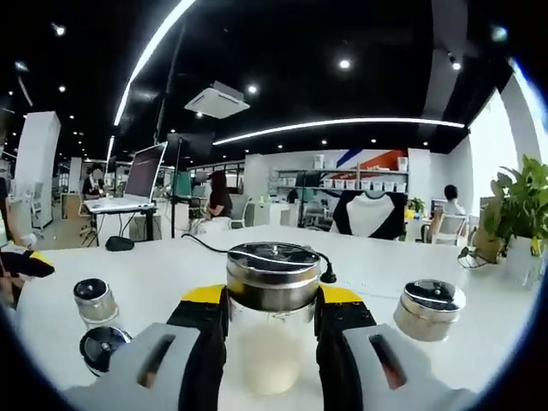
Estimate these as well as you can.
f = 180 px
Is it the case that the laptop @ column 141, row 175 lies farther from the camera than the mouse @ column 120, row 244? yes
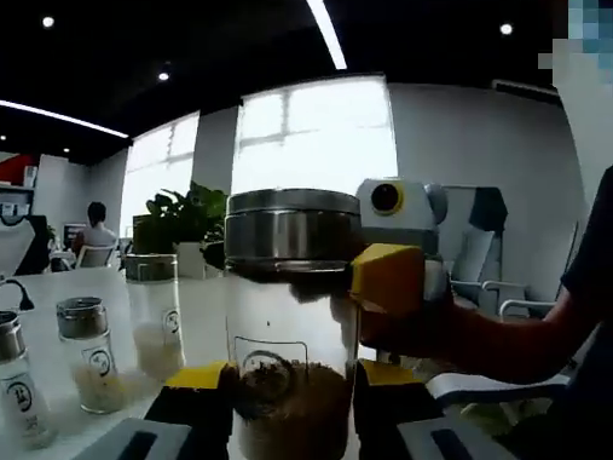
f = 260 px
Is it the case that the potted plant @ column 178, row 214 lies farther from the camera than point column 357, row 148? no
